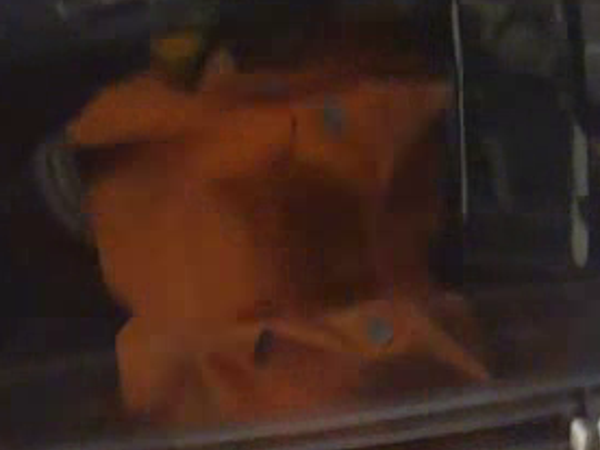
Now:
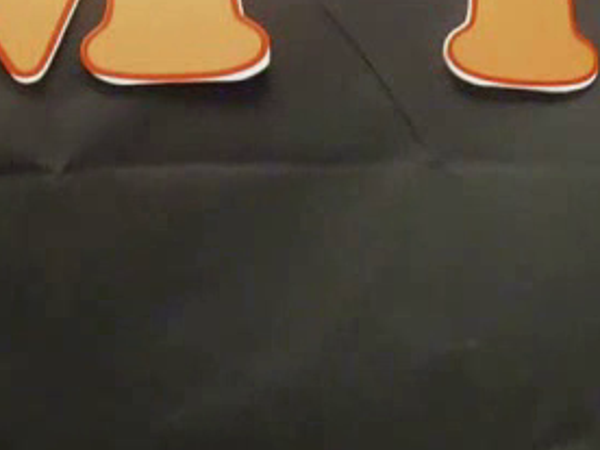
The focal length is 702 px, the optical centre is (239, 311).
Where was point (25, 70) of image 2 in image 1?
out of view
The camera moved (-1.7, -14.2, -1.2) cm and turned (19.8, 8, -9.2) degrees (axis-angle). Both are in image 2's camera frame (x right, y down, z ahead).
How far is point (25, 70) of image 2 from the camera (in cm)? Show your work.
Match in image 1: out of view, so can't triangulate
Estimated depth ≈ 52.9 cm
